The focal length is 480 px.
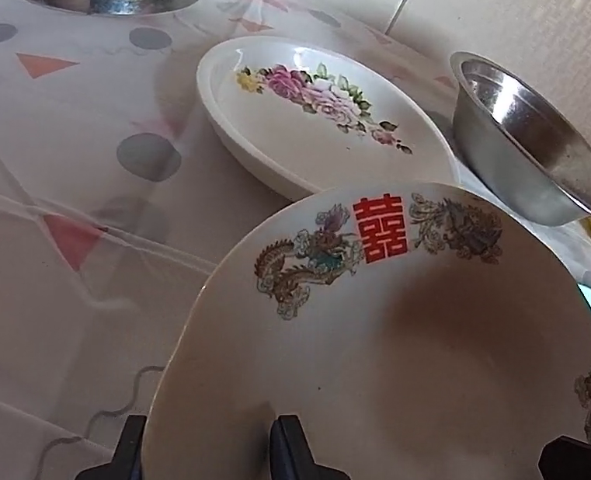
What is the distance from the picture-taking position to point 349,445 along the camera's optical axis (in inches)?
5.54

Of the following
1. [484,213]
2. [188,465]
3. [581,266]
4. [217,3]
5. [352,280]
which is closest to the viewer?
[188,465]

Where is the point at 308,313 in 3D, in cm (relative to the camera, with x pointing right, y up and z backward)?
(0.4, -2.1, -14.0)

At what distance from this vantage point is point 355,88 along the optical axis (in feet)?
1.012

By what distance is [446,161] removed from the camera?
272mm

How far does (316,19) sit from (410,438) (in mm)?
369

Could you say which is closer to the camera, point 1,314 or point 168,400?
point 168,400

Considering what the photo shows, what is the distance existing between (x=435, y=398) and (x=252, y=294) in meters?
0.084

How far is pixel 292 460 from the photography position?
0.313 ft

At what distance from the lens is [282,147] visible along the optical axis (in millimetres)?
252

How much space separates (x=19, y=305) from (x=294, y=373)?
95 mm

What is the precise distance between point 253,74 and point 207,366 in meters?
0.215

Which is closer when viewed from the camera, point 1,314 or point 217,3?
point 1,314

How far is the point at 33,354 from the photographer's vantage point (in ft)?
0.438

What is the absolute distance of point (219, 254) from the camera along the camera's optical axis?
0.191 m

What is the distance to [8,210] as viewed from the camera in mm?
163

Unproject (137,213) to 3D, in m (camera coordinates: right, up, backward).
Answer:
(-0.064, 0.011, -0.188)

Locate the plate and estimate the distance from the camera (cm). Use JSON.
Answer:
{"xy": [411, 383], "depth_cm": 16.1}
